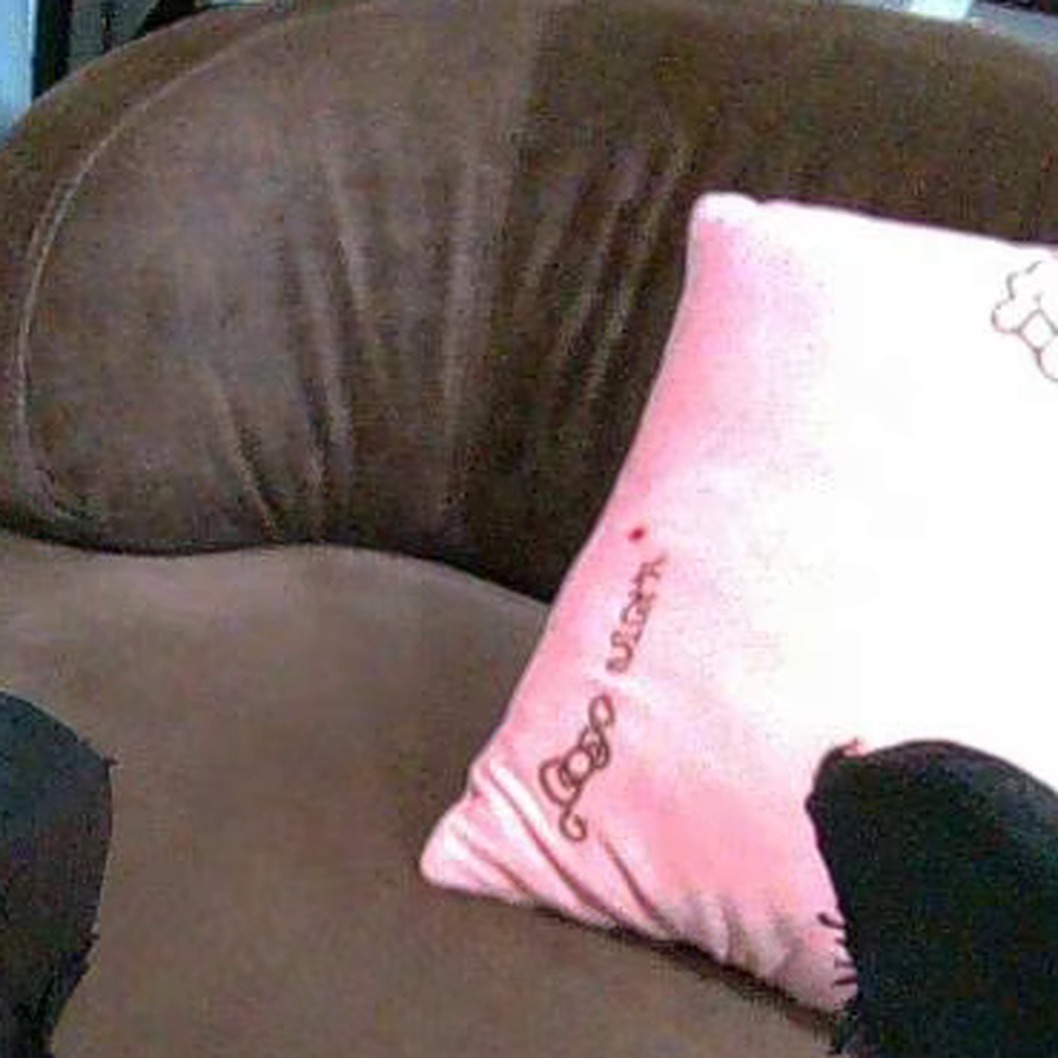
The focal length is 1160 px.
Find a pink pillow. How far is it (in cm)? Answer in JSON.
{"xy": [921, 477], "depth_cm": 49.2}
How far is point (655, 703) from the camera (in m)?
0.485
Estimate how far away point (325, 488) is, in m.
0.766
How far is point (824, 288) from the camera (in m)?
0.547
